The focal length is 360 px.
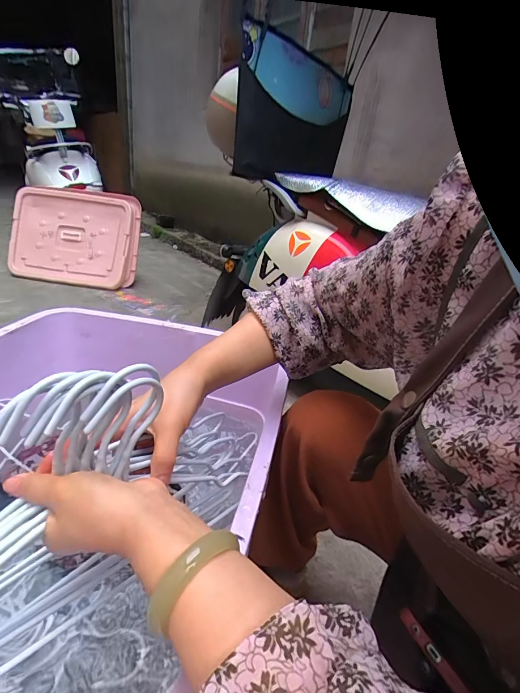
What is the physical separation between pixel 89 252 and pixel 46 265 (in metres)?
0.280

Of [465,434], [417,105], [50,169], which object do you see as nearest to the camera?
[465,434]

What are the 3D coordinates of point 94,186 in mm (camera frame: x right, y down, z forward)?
(-1091, -1054, 2400)

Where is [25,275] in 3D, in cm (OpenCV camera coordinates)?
(-143.1, -43.3, 222.1)

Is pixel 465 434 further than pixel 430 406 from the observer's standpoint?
No

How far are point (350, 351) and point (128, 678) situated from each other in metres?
0.446

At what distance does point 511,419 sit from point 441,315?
10.5cm

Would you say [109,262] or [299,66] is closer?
[299,66]

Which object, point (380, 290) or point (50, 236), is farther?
point (50, 236)

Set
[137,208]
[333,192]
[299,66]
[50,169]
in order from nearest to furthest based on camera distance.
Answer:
[333,192], [299,66], [137,208], [50,169]

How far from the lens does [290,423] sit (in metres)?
0.501

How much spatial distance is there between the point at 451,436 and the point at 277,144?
127.9 cm

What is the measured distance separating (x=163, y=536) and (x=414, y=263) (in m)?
0.265

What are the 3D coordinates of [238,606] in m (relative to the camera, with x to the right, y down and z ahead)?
(-0.011, 0.137, 0.192)

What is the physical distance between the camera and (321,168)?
56.90 inches

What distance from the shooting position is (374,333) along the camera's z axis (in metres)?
0.393

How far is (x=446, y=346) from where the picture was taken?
266 millimetres

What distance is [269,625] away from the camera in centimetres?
17.9

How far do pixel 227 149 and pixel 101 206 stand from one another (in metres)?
1.284

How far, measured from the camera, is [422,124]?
1.652m

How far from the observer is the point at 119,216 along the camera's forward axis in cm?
219.1

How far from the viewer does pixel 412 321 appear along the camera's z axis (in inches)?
12.45

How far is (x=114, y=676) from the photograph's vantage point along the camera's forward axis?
1.321 feet
